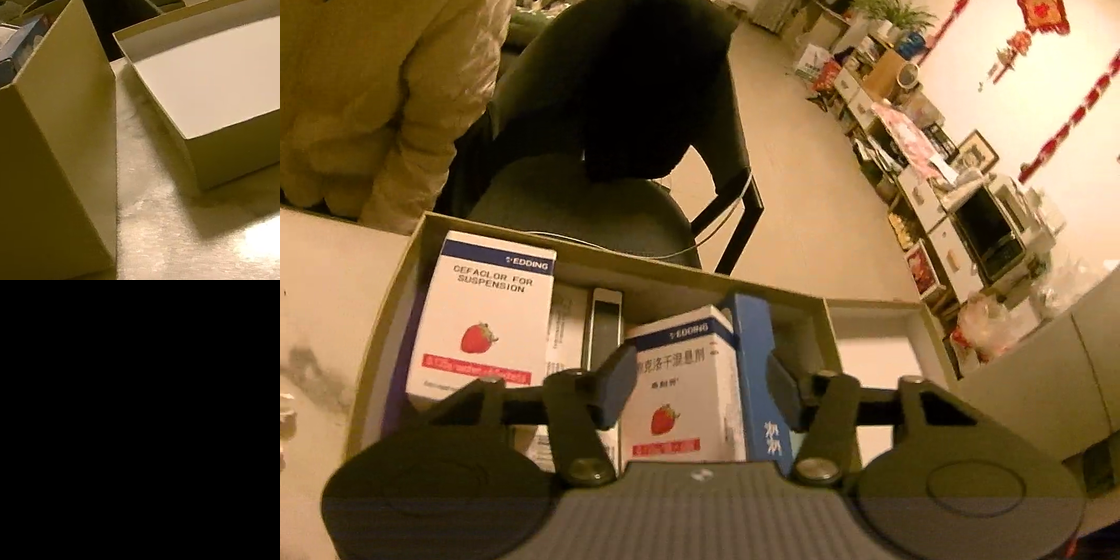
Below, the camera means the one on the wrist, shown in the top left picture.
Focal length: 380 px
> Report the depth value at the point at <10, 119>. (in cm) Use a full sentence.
The camera is separated from the point at <10, 119> by 15.4 cm.
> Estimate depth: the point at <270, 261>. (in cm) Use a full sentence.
The point at <270, 261> has a depth from the camera of 17.8 cm.
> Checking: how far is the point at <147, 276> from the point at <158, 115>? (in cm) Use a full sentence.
The vector from the point at <147, 276> to the point at <158, 115> has a length of 17.9 cm.
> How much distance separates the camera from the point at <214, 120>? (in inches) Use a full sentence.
In this image, the depth of the point at <214, 120> is roughly 12.0 in.
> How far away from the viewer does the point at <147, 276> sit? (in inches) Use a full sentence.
From the lens, the point at <147, 276> is about 7.7 in away.
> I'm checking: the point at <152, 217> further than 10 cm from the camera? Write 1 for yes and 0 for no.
1
